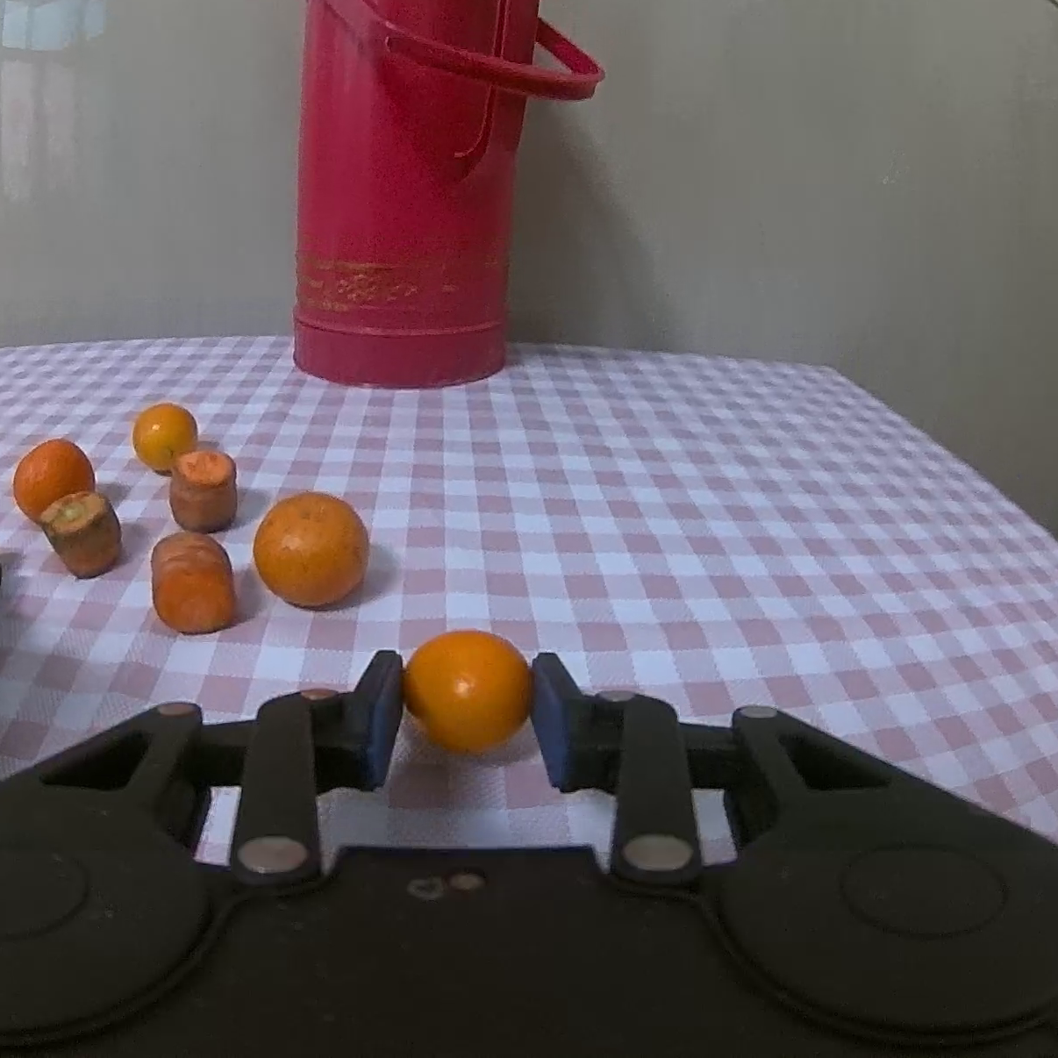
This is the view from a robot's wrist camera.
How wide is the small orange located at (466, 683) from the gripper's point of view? roughly 27 millimeters
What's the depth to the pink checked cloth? Roughly 281 millimeters from the viewpoint.
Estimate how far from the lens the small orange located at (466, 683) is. About 135 millimeters.
